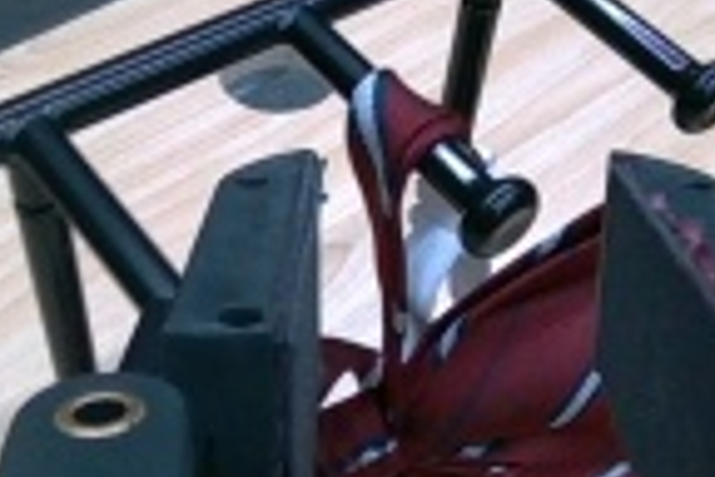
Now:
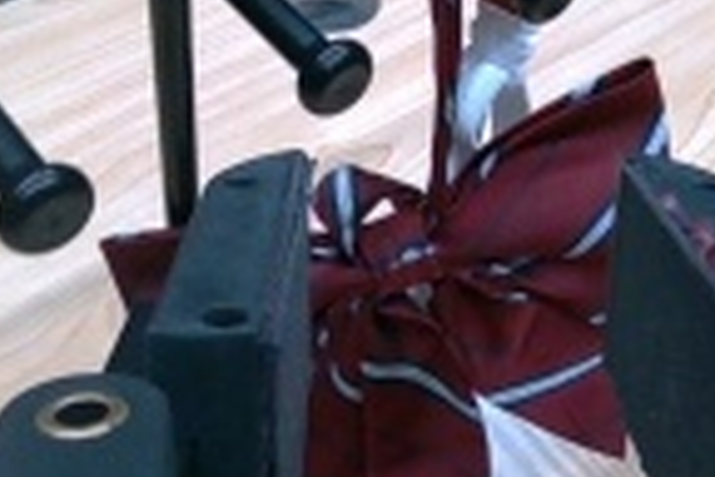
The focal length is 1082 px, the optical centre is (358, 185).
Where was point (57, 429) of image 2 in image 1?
on the gripper
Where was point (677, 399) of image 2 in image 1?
on the gripper
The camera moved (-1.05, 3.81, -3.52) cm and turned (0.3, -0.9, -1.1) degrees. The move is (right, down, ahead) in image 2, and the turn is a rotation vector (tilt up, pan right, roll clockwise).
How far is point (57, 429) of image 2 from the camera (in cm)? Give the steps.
Same point in image 1: it moves with the camera, so can't triangulate
Depth by eye ≈ 6.7 cm
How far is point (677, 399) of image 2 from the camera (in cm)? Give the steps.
Same point in image 1: it moves with the camera, so can't triangulate
Depth by eye ≈ 8.8 cm
